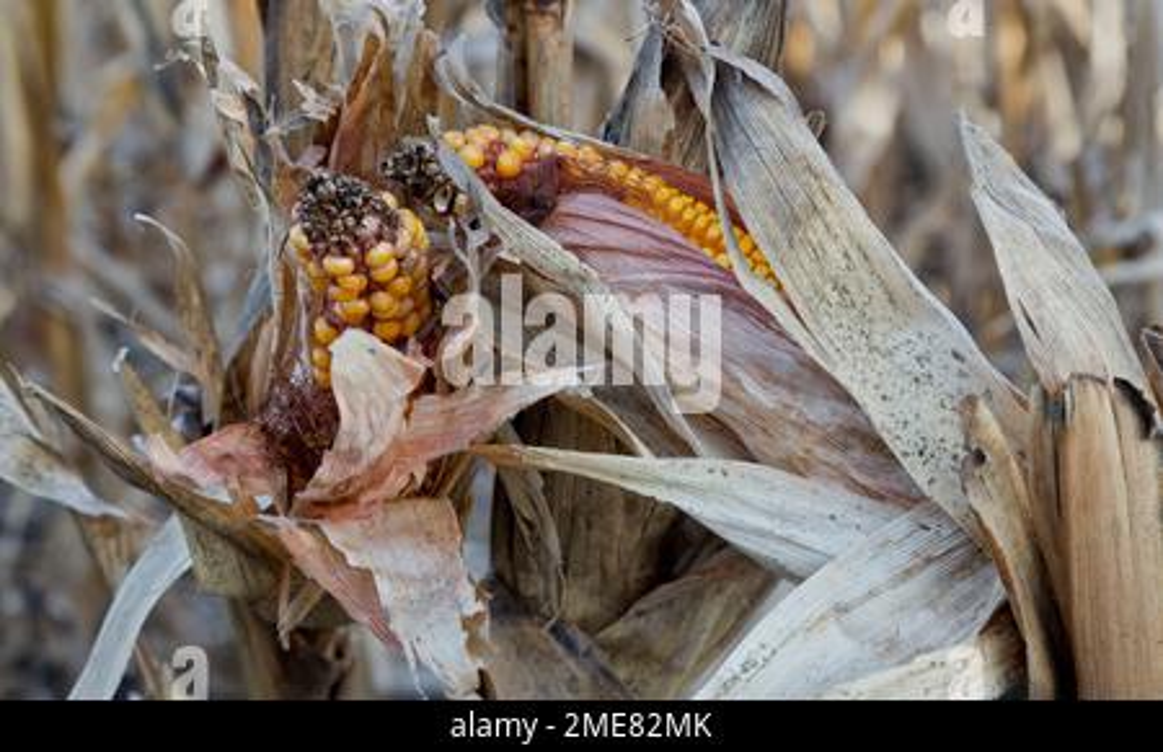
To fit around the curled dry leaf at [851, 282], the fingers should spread 4.3 cm.
